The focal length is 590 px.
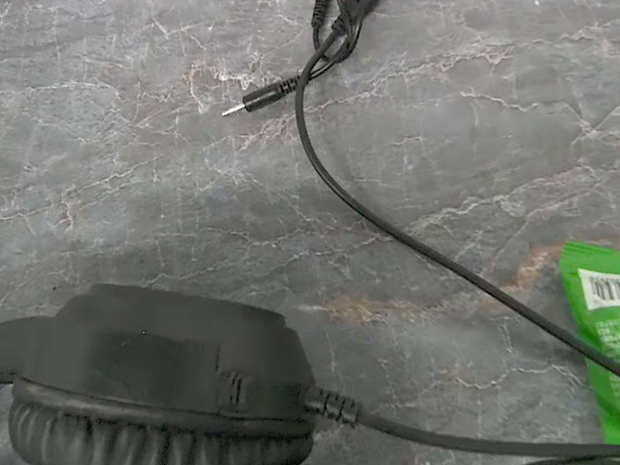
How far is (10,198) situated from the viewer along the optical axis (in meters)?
0.31

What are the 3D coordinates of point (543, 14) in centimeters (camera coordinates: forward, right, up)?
(27.4, 11.3, 10.0)

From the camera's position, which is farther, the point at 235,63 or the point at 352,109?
the point at 235,63

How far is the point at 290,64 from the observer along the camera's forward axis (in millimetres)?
297

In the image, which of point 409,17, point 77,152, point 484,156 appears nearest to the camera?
point 484,156

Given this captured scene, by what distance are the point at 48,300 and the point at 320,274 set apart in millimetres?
135

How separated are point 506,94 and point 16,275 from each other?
25.5cm

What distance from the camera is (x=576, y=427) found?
0.23m

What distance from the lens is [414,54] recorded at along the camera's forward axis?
283mm

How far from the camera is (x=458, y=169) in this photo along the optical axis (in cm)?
26.3

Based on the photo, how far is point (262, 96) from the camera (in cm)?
29.1

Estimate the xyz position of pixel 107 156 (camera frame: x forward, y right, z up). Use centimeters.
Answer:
(30.5, -10.7, 3.9)

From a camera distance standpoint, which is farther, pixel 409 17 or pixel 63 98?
pixel 63 98

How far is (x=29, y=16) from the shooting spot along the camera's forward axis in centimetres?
34.4

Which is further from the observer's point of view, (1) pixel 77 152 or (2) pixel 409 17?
(1) pixel 77 152

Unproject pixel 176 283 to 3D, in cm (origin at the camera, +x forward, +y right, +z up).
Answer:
(27.7, -6.3, -2.1)

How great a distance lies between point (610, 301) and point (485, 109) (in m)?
0.10

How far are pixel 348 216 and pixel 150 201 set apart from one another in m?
0.10

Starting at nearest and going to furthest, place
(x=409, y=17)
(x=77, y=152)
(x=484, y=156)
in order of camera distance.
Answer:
(x=484, y=156) → (x=409, y=17) → (x=77, y=152)

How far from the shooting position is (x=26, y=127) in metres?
0.32

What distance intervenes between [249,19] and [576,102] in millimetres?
171

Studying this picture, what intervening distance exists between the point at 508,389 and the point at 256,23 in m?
0.21

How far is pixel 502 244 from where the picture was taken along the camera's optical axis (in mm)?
251
